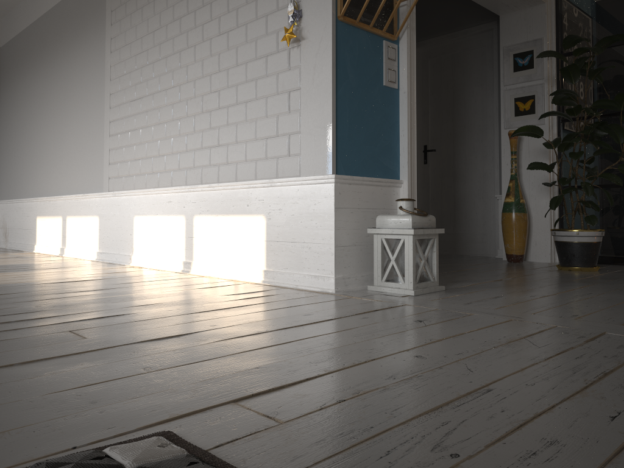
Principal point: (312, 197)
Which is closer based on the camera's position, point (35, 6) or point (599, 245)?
point (599, 245)

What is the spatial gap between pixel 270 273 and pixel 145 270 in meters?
1.26

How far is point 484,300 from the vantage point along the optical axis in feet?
8.04

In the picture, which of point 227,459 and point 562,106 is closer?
point 227,459

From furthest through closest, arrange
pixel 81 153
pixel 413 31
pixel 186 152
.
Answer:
pixel 81 153 → pixel 186 152 → pixel 413 31

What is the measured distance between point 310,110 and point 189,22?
1432mm

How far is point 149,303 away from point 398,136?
1657 millimetres

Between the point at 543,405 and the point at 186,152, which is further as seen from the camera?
the point at 186,152

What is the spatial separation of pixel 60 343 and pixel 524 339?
1416 millimetres

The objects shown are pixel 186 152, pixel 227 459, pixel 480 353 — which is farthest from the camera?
pixel 186 152

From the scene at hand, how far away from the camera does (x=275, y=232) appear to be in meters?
3.06

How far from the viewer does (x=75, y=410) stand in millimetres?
1059

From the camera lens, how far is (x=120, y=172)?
174 inches

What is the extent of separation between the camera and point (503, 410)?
106 centimetres

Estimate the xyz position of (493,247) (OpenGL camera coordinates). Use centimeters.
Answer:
(179, -49, -529)

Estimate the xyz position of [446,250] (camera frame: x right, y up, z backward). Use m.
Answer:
(1.41, -0.56, -5.67)

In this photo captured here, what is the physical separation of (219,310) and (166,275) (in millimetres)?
1417

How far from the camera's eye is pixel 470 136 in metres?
5.52

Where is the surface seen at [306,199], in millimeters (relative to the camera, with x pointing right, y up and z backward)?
(-28, -13, -2885)

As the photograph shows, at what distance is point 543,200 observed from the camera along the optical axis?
4606 mm

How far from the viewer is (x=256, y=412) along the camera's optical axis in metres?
1.05

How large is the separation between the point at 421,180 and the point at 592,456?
5.15m

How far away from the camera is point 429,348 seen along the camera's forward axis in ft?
5.09
